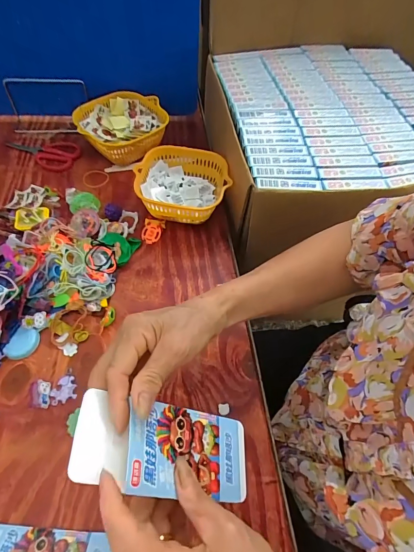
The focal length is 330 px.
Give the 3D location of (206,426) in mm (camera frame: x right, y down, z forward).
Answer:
(-1, 131, 290)

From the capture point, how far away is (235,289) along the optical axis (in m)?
0.323

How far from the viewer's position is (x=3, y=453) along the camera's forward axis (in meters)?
0.344

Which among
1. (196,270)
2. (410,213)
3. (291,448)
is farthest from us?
(196,270)

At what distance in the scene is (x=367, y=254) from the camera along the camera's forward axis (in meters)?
0.333

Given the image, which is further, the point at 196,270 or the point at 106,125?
the point at 106,125

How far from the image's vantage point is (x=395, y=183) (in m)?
0.467

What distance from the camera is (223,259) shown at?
1.643 ft

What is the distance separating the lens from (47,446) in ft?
1.140

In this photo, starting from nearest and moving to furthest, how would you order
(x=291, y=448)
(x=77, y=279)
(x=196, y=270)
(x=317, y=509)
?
(x=317, y=509), (x=291, y=448), (x=77, y=279), (x=196, y=270)

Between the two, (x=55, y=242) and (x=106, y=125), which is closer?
(x=55, y=242)

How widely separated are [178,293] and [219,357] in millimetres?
107

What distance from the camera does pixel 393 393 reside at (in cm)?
23.9

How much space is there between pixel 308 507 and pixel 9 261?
465 millimetres

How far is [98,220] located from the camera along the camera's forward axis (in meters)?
0.515

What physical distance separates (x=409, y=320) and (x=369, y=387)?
0.203 ft

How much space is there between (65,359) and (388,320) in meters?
0.351

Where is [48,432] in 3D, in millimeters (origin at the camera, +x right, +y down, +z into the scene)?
(-170, 169, 357)

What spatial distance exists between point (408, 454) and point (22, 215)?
0.543 meters

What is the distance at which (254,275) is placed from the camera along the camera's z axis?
13.34 inches

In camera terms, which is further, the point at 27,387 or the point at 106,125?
the point at 106,125

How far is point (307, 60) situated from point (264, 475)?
69.2 cm

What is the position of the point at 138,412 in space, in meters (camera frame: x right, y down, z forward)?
(-0.052, 0.103, 0.250)
